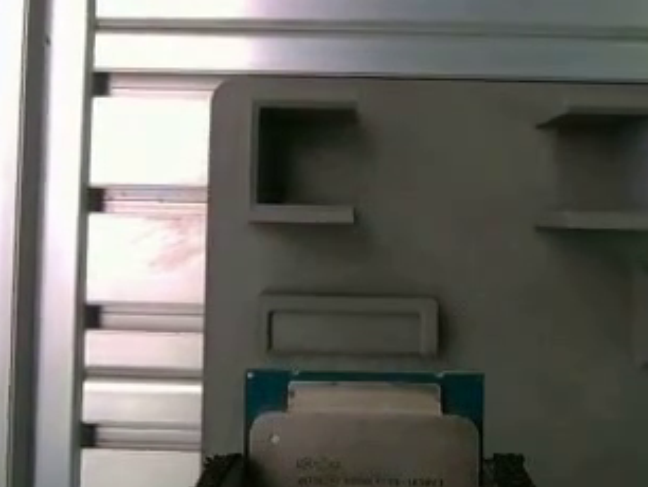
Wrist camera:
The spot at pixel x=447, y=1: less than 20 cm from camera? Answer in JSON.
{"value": false}

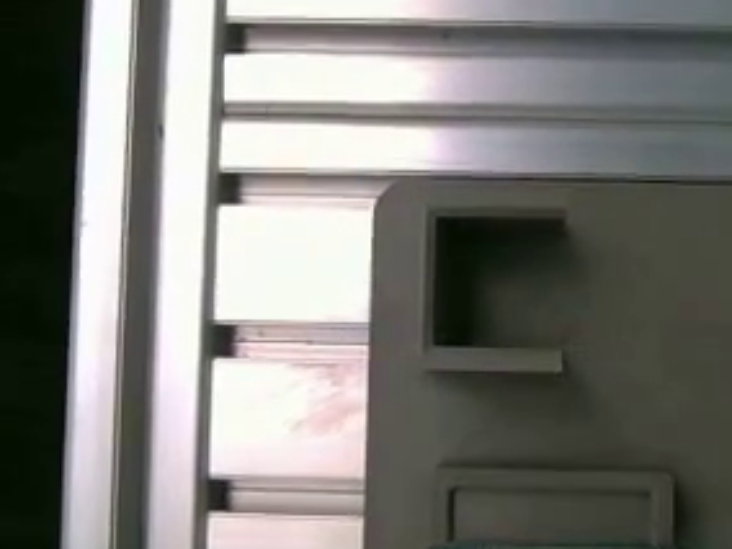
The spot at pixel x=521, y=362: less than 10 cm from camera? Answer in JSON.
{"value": false}

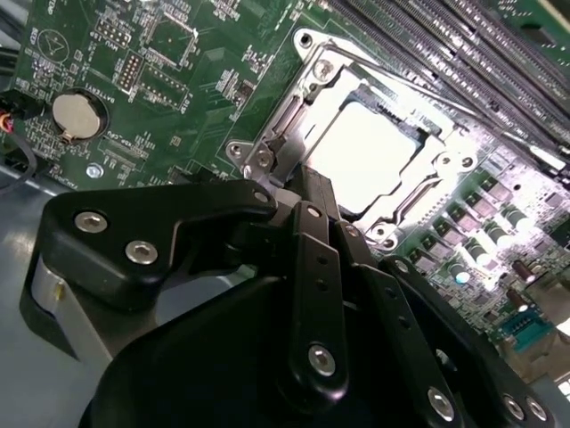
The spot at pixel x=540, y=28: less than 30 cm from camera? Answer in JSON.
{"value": true}

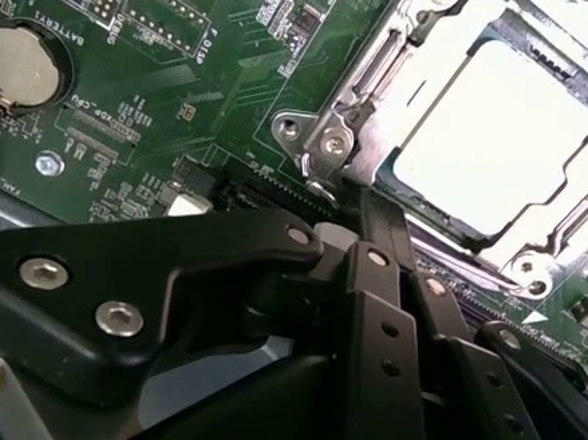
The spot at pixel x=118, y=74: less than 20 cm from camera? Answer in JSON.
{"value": true}

